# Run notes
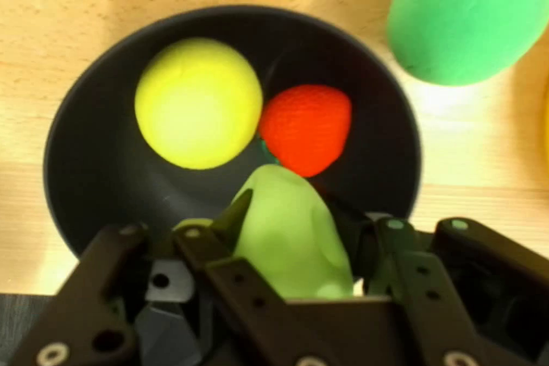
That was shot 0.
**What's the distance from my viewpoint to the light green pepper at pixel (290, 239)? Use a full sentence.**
The z-distance from the camera to the light green pepper at pixel (290, 239) is 122mm.

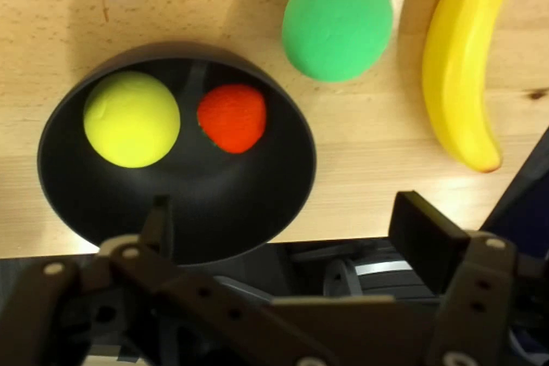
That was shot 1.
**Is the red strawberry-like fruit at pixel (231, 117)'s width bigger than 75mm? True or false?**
false

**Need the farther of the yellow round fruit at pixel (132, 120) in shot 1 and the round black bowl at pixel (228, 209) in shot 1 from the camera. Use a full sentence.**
Between the round black bowl at pixel (228, 209) in shot 1 and the yellow round fruit at pixel (132, 120) in shot 1, the one that lies farther from the camera is the round black bowl.

